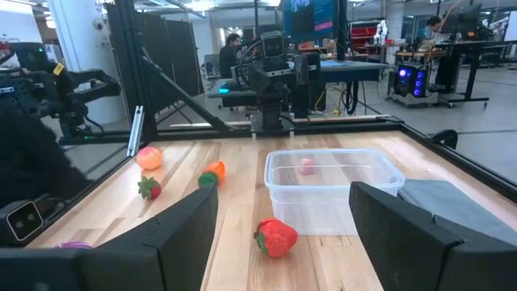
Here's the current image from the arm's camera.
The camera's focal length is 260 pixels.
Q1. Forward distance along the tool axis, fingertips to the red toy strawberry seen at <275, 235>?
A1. 159 mm or so.

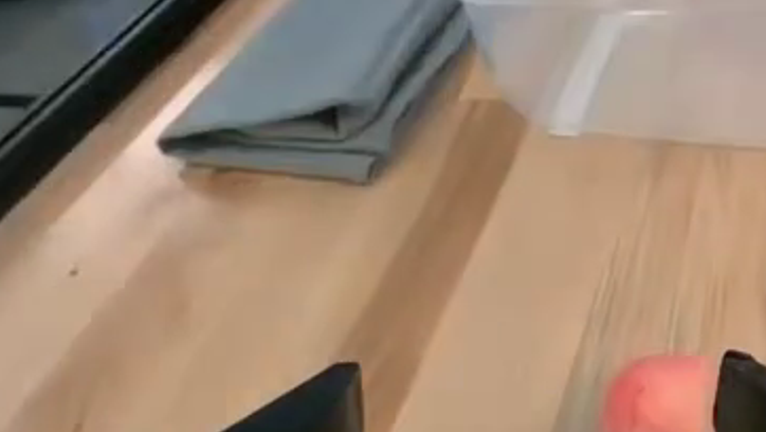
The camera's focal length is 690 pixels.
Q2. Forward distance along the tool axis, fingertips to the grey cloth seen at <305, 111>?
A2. 171 mm or so.

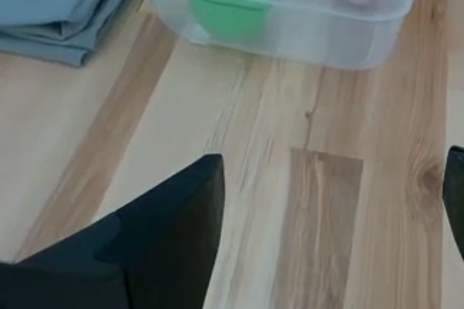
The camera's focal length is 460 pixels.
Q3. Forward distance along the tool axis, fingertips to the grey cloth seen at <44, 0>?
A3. 207 mm or so.

